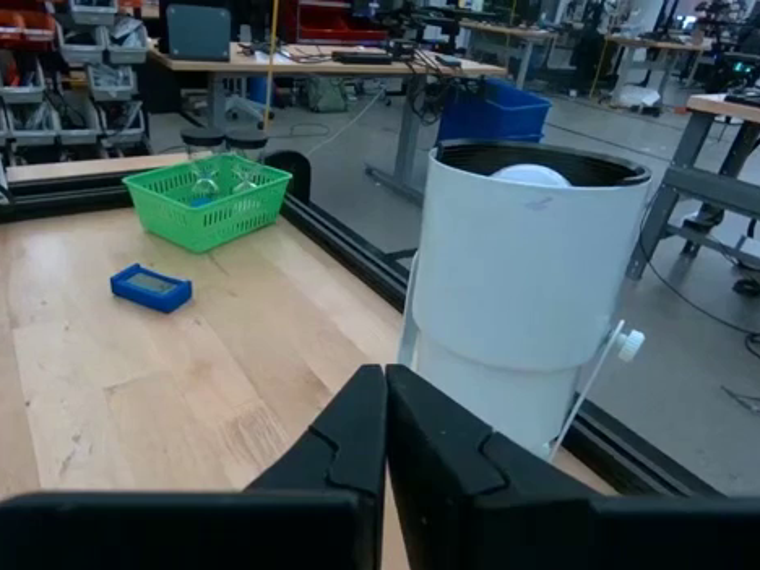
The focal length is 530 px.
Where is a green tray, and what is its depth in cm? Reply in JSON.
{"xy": [200, 220], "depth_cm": 51.5}
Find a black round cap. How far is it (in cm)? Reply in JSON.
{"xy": [200, 137], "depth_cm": 58.8}
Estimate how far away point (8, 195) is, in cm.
57.0
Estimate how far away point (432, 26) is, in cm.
451.6
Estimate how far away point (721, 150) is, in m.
2.499
